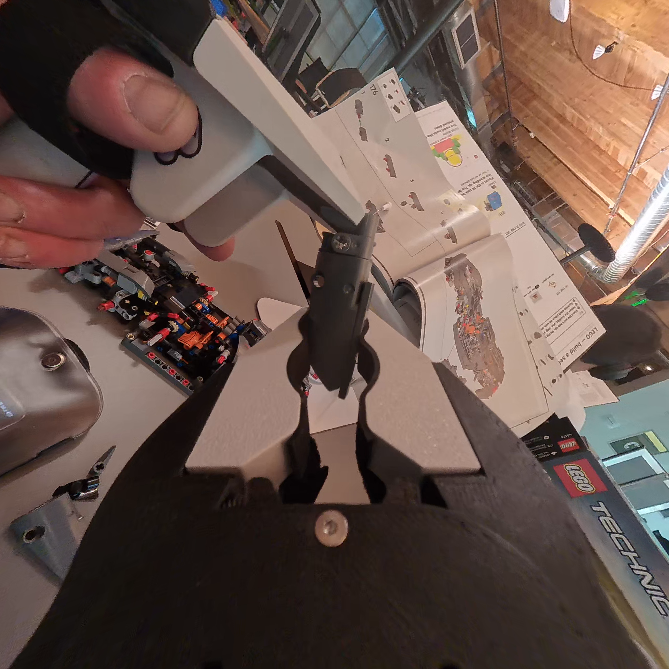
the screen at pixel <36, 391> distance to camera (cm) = 19.1
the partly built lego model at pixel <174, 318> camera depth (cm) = 27.1
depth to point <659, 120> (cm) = 293.1
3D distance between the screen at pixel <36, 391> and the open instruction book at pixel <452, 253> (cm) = 40.7
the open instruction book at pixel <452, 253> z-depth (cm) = 34.8
